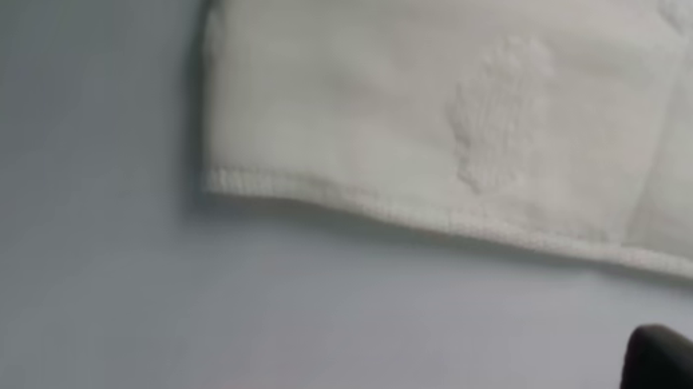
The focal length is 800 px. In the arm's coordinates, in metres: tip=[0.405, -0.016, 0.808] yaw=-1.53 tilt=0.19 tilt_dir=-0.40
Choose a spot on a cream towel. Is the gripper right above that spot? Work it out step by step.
Cream towel: at (455, 36)
Where the gripper would land: (270, 213)
Error right in the image ~ 0.047 m
Error up in the image ~ 0.040 m
Image right, in the arm's axes = (cos(yaw), sin(yaw)) = (cos(-1.53), sin(-1.53)) = (0.041, -0.999)
Image up, in the arm's axes = (-sin(yaw), cos(yaw)) = (0.999, 0.041)
Move = error right * image right + error up * image up = 0.047 * (0.041, -0.999) + 0.040 * (0.999, 0.041) = (0.042, -0.045) m
Target = tip + move = (0.405, -0.016) + (0.042, -0.045) = (0.447, -0.061) m
Distance to move = sqrt(0.042**2 + (-0.045)**2) = 0.062 m
Lined up (within 0.02 m)? 0.062 >= 0.02, so no
